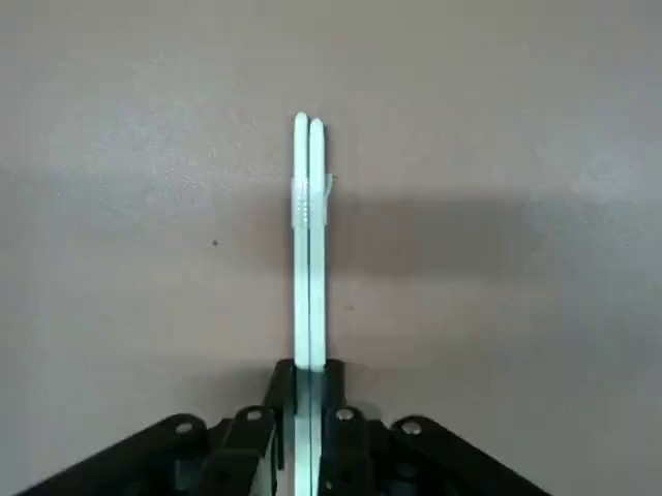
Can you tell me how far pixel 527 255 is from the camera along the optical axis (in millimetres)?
149

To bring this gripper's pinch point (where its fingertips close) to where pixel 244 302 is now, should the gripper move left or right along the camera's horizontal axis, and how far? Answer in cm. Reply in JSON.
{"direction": "left", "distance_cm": 2.5}

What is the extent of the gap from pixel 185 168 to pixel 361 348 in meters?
0.093

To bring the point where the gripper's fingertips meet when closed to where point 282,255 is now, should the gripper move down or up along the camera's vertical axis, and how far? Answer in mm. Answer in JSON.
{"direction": "up", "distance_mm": 50}

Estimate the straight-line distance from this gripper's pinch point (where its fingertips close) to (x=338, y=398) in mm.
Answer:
37

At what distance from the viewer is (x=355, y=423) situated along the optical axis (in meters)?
0.105

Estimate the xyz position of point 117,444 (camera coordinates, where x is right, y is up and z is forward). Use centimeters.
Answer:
(-5.2, -4.6, 9.6)

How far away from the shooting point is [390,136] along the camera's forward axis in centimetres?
14.3

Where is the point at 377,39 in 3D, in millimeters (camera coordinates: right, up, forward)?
(15, 75, 139)

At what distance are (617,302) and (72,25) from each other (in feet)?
0.727

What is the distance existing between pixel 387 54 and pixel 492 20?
39 mm

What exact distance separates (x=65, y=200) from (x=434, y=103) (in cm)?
13.8

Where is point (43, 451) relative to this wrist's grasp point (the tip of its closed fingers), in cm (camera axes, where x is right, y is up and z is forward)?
(-10.5, -2.7, 0.1)

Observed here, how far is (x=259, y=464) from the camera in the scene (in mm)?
88

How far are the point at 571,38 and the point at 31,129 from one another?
19.4 centimetres

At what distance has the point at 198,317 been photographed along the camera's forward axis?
0.151 meters

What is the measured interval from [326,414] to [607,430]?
12.1 cm

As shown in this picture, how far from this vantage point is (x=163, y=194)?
0.476 feet

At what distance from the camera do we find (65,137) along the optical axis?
14.2 cm

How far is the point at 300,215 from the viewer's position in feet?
0.474

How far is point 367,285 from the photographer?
0.150m

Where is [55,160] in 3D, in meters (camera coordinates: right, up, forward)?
(-0.100, 0.034, 0.143)
